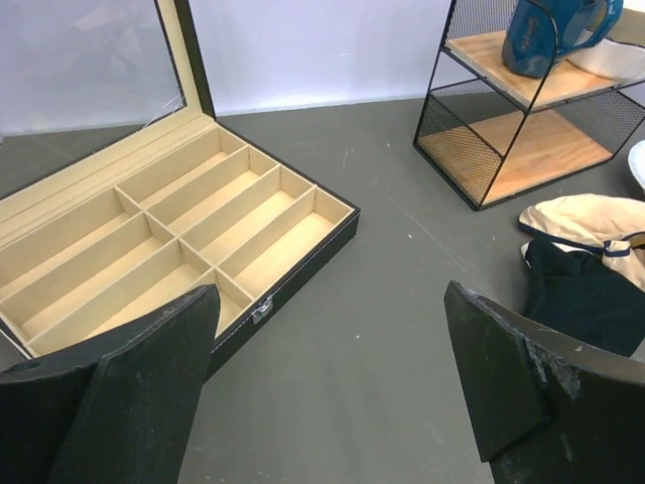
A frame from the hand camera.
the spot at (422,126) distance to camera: 23.6 in
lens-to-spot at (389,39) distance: 25.6 in
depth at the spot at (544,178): 22.9 in
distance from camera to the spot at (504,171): 23.0 in
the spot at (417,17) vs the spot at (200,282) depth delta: 9.5 in
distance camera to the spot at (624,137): 24.3 in
